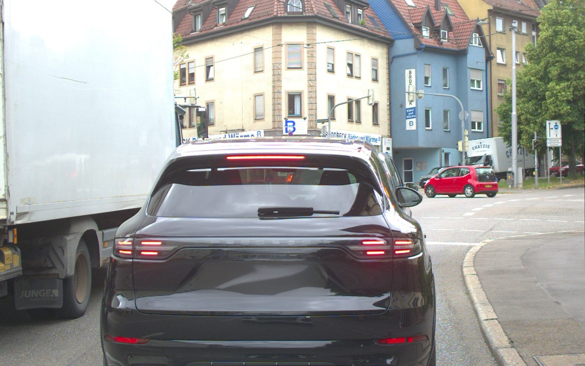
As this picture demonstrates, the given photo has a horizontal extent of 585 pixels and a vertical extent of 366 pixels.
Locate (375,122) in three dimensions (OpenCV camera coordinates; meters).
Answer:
(6.10, -4.09, 75.33)

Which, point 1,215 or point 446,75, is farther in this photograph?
point 446,75

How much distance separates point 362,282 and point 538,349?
2737 millimetres

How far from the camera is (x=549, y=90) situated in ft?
212

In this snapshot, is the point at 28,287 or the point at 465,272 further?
the point at 465,272

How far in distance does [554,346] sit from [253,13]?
6570 cm

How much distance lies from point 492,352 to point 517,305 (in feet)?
6.28

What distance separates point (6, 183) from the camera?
24.1ft

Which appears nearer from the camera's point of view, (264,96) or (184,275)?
(184,275)

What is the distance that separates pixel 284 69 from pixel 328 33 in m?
3.99

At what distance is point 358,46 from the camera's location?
73477 mm

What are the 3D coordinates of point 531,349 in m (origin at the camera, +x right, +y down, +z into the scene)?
(1.82, 1.28, 7.92)

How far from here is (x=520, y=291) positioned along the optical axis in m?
11.1

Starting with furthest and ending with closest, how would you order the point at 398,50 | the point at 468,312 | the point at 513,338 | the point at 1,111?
the point at 398,50 > the point at 468,312 > the point at 513,338 > the point at 1,111

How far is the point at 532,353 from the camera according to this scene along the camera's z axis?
776cm

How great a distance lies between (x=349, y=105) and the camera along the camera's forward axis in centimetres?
7202

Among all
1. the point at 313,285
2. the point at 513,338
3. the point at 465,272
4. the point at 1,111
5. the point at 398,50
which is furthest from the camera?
the point at 398,50

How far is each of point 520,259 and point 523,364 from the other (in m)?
7.04

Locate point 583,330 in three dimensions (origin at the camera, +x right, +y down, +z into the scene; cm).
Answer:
(240, 123, 856)

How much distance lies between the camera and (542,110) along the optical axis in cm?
6456

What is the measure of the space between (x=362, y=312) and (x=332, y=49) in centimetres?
6533

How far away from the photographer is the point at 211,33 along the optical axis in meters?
75.0

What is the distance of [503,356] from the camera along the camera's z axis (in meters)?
7.91
